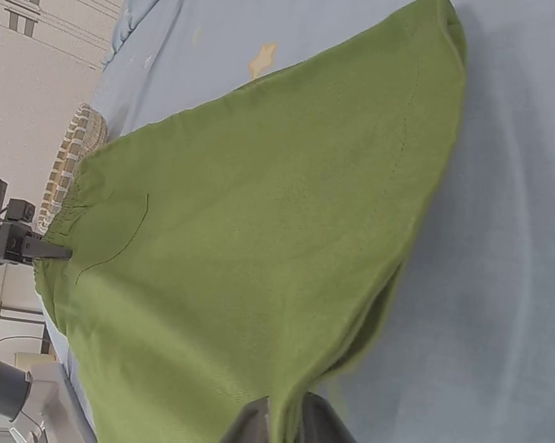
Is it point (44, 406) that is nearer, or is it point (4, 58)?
point (44, 406)

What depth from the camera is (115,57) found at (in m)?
1.086

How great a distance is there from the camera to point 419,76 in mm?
130

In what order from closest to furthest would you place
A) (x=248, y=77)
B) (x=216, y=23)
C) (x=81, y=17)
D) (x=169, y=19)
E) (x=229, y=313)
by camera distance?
(x=229, y=313)
(x=248, y=77)
(x=216, y=23)
(x=169, y=19)
(x=81, y=17)

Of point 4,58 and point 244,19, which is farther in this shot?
point 4,58

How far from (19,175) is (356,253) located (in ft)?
11.544

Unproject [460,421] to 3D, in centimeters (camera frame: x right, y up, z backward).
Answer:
(6.5, -7.0, -9.4)

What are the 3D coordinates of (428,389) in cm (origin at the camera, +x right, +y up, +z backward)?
(5.6, -6.2, -10.6)

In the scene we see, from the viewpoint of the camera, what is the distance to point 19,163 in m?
2.508

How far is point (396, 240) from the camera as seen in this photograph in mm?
116

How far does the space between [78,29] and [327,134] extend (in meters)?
2.373

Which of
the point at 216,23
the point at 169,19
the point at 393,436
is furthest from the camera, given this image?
the point at 169,19

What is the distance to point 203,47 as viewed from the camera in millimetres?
376

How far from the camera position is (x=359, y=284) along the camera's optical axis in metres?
0.114

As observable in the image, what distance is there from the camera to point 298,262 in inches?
5.80

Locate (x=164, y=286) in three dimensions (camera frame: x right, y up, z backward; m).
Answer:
(-0.080, -0.045, -0.220)

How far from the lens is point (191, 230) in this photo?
0.741 feet

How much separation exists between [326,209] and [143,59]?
2.217 ft

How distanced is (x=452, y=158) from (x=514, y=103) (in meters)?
0.035

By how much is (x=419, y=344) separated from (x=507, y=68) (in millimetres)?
120

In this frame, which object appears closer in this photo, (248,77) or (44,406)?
(248,77)

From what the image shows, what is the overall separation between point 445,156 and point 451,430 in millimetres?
102

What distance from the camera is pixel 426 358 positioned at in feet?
0.364
